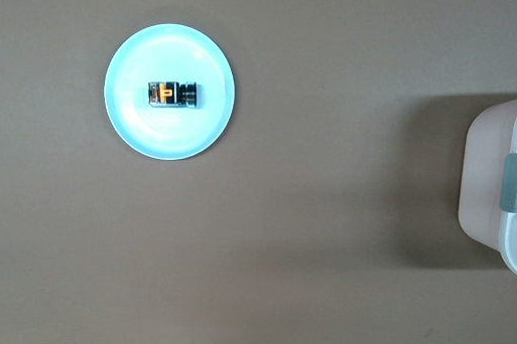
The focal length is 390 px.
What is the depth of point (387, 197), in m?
0.582
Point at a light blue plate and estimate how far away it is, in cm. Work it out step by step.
Position in the image: (163, 51)
Opposite edges: (169, 24), (169, 159)
Span in pixels = 159 - 24 = 135 px
Real span ≈ 18.5 cm
Distance = focal length * real span / span in pixels = 390 * 18.5 / 135 = 53.4 cm
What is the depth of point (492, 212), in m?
0.482
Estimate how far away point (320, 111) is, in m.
0.564
